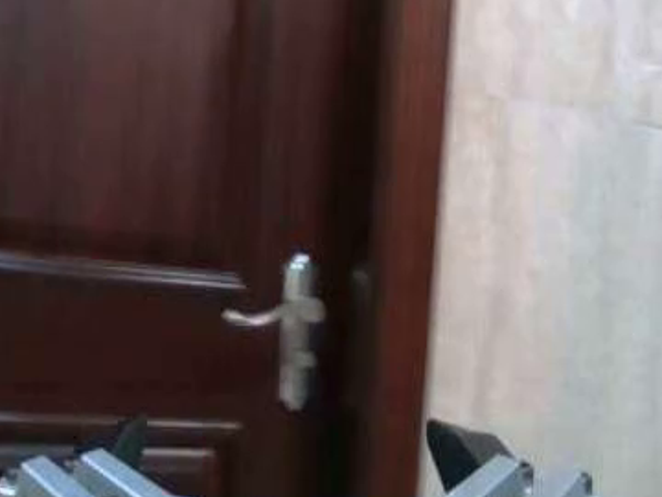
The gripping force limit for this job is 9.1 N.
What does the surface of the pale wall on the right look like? It is beige and cream with faint, uneven vertical streaks.
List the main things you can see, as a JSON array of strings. ["dark brown door", "door frame", "silver door handle", "beige wall", "gripper fingers"]
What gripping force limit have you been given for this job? The gripping force limit is 9.1 N.
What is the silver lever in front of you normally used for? Opening and closing a door
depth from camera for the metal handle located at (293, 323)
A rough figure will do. 74 centimetres or so.
